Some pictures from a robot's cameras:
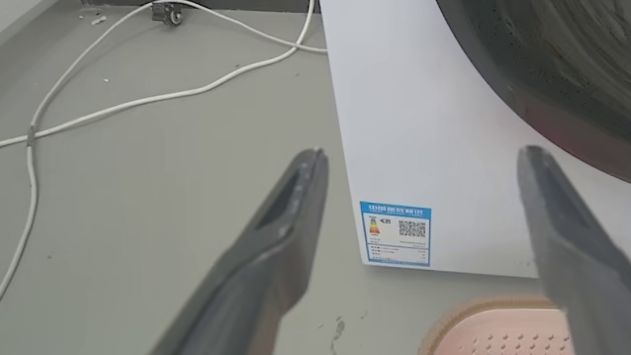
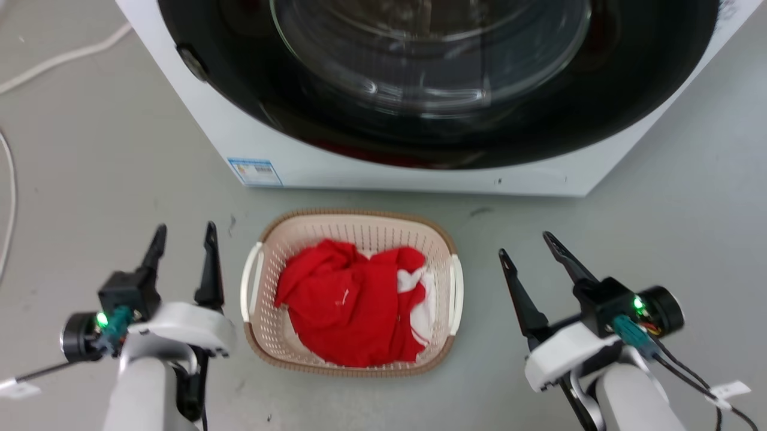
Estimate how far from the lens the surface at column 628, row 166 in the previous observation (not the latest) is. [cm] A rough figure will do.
Roughly 31 centimeters.
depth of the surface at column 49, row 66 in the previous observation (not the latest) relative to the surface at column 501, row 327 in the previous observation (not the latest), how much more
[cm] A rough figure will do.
Roughly 64 centimeters.
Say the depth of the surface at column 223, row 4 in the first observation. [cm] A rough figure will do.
Roughly 111 centimeters.
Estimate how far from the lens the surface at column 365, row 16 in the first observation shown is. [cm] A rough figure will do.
Roughly 31 centimeters.
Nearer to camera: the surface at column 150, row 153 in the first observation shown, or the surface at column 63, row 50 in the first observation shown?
The surface at column 150, row 153 in the first observation shown.
